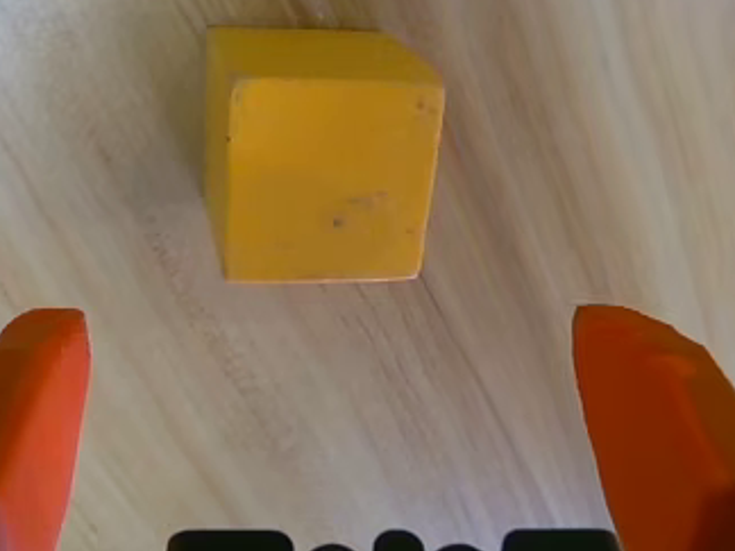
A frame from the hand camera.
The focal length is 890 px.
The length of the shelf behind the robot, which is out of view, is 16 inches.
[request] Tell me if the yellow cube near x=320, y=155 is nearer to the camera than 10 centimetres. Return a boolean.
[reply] False
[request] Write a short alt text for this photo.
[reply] Yellow block on a wood-grain surface between orange gripper fingers
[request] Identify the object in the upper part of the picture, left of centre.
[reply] It is a yellow block with a few small dark marks.
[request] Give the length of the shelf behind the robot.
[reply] The shelf behind the robot is 16 inches long.
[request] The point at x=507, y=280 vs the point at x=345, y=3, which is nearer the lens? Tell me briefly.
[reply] The closer one is the point at x=345, y=3.
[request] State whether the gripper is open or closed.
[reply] The gripper is open.
